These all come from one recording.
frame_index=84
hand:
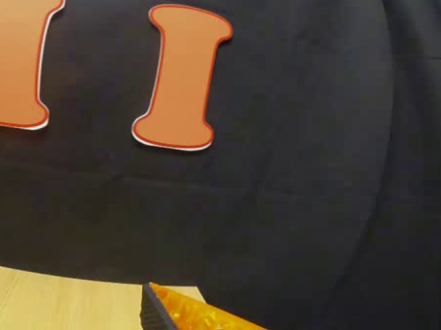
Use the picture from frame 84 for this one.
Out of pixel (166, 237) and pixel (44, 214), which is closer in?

pixel (44, 214)

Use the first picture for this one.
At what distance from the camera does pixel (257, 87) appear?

23.4 in

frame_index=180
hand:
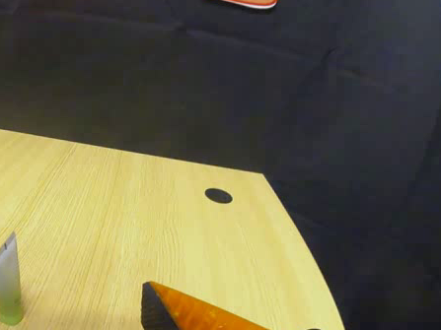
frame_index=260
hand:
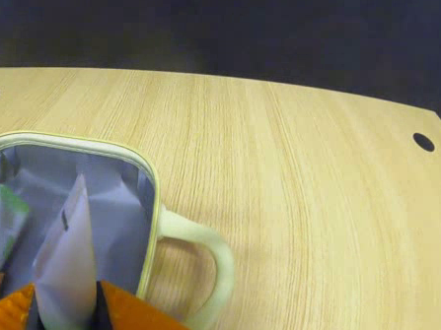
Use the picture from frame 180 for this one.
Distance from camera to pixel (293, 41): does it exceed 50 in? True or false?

false

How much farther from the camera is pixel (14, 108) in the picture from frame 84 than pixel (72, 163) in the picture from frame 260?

5.8 in

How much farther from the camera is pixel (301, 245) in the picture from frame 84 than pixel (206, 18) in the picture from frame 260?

9.2 in

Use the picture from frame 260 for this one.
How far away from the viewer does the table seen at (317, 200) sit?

15.2 in

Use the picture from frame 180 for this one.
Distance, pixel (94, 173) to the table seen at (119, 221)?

5.8 in

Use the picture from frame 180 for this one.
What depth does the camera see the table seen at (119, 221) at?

17.4 in

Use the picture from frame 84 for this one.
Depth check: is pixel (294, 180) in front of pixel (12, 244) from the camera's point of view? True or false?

false

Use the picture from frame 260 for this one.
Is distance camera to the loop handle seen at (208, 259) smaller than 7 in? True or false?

false

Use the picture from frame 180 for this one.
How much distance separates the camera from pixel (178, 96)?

23.9 in

